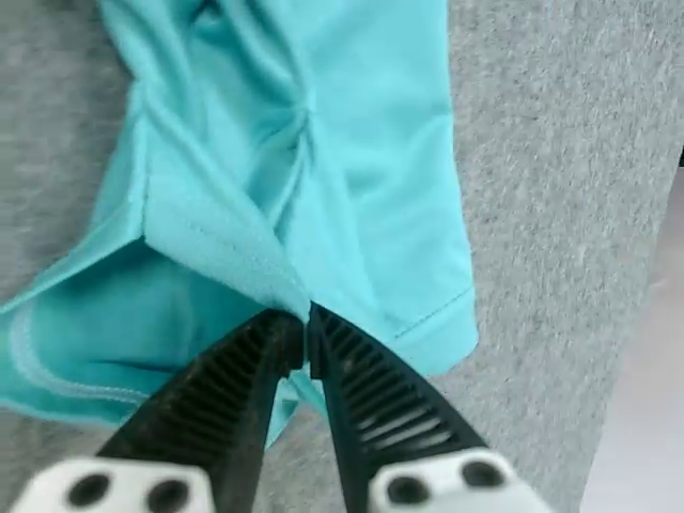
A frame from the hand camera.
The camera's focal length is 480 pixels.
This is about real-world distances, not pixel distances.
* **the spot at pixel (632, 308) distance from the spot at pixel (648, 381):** 47.2 centimetres
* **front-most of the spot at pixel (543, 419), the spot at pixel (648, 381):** The spot at pixel (543, 419)
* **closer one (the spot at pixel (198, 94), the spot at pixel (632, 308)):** The spot at pixel (198, 94)
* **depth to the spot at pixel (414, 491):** 7.6 centimetres
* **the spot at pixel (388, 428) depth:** 8.9 centimetres
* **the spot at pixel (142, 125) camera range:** 14.4 centimetres
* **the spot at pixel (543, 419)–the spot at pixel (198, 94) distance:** 32.5 centimetres
